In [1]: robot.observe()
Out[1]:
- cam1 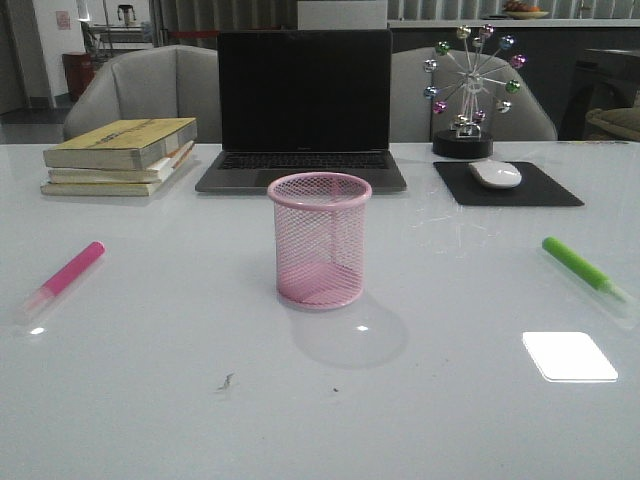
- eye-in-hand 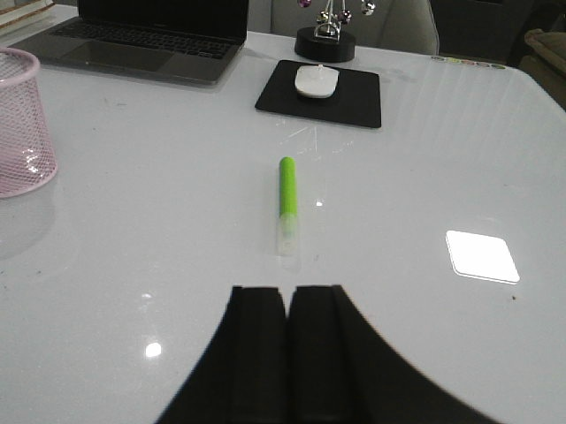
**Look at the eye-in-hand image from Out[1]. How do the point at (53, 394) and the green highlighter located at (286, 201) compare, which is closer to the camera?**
the point at (53, 394)

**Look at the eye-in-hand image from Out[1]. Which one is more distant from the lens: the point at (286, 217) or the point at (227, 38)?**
the point at (227, 38)

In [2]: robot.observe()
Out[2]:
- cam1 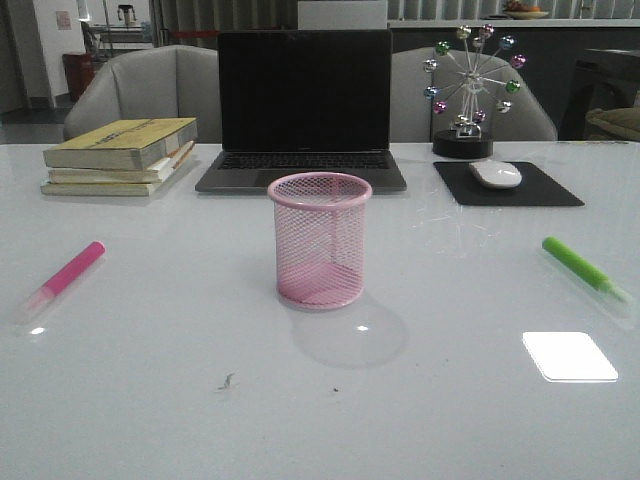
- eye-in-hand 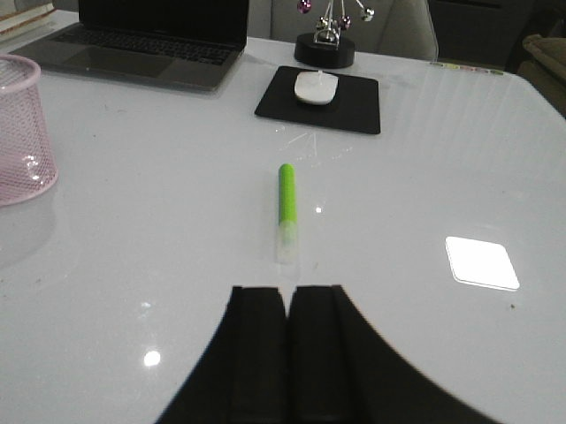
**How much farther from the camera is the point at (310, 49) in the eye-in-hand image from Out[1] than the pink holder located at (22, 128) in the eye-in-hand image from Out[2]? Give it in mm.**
391 mm

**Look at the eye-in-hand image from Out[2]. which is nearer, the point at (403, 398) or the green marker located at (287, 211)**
the point at (403, 398)

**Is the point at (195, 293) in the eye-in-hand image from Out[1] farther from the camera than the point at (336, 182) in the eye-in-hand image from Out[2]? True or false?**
false

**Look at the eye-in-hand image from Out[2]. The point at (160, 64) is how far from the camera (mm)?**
~655 mm

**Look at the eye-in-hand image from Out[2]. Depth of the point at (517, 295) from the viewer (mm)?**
~344 mm

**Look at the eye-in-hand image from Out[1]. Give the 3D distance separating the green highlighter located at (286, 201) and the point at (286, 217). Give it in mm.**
~21 mm

